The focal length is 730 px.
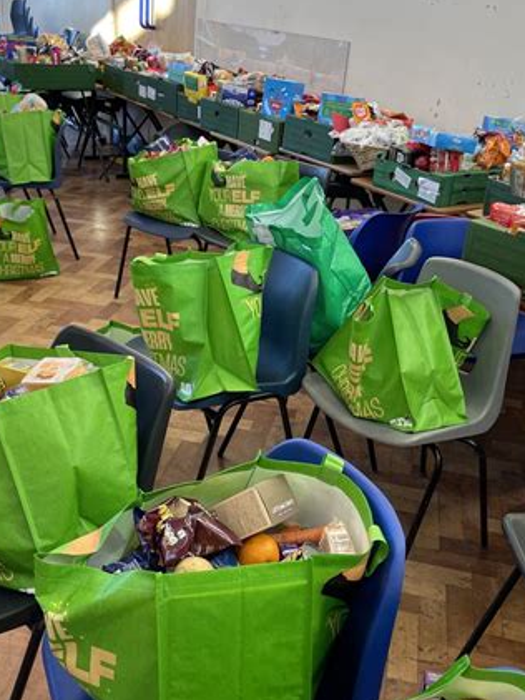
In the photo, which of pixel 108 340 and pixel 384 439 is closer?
pixel 108 340

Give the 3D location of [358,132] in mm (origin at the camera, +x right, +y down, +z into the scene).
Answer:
(475, -1083, 3600)

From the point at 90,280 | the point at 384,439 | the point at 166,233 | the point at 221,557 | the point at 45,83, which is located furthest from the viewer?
the point at 45,83

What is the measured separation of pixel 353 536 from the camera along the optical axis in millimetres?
1083

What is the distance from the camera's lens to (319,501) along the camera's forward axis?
46.0 inches

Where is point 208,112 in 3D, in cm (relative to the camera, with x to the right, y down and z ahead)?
(-34, -149, 455)

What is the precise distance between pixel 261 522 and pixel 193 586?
0.25 metres

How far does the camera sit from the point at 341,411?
6.66 feet

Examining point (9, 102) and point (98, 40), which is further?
point (98, 40)

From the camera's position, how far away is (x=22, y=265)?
156 inches

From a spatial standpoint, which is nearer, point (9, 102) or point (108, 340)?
point (108, 340)

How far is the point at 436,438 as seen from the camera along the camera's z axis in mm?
1885

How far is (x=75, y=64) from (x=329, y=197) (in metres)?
3.19

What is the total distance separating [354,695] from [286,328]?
4.19ft

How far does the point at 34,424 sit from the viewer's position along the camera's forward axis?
3.93ft

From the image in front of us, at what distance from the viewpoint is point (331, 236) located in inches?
87.6

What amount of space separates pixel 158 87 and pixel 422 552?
4.07 meters

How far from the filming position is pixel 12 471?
1189 millimetres

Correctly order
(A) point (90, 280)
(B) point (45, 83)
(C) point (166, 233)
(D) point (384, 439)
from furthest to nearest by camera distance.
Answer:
1. (B) point (45, 83)
2. (A) point (90, 280)
3. (C) point (166, 233)
4. (D) point (384, 439)

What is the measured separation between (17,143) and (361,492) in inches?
138

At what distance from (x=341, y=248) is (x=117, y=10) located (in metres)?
6.12

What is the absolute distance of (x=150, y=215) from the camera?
11.5 feet

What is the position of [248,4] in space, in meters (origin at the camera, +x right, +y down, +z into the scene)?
(-0.11, -2.62, 5.47)
